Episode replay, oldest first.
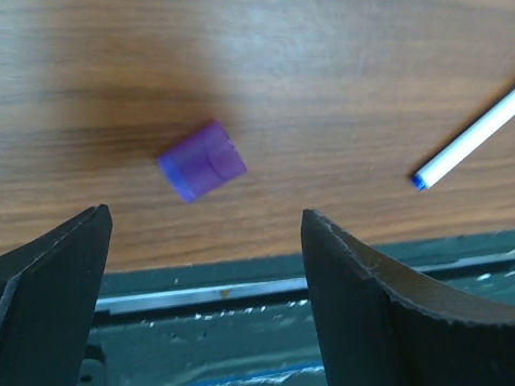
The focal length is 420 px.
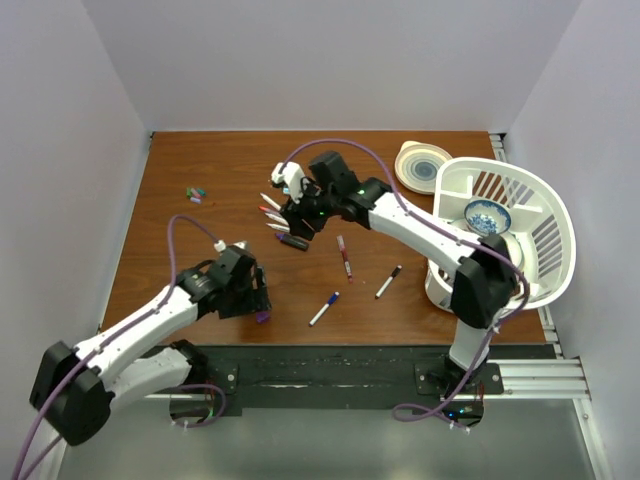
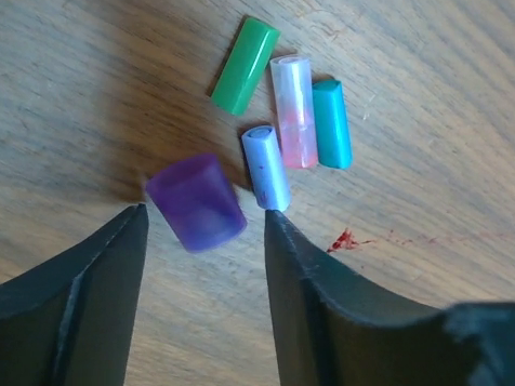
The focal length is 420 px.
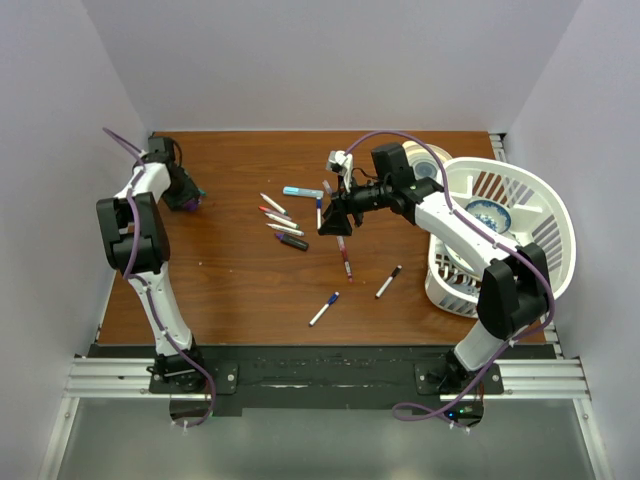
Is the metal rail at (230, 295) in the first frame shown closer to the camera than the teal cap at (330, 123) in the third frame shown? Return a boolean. false
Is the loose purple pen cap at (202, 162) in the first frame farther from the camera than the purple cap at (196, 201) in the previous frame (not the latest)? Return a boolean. true
